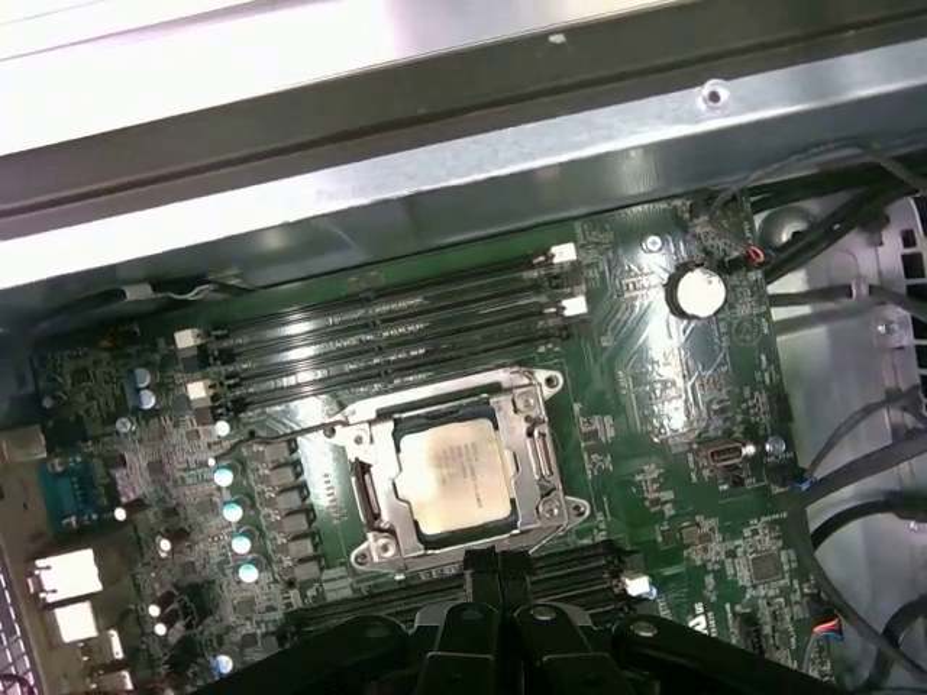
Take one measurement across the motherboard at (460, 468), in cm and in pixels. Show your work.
True span: about 31.3 cm
Edges: (50, 520), (788, 427)
Span in pixels = sqrt((788 - 50)^2 + (520 - 427)^2) = 744 px
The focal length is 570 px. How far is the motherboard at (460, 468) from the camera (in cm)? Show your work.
Distance from the camera = focal length * true span / span in pixels = 570 * 31.3 / 744 = 24.0 cm
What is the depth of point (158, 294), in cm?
20.2
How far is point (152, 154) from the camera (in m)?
0.086
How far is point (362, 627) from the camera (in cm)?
10.8
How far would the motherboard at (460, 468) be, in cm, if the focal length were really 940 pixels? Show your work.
Distance from the camera = focal length * true span / span in pixels = 940 * 31.3 / 744 = 39.5 cm
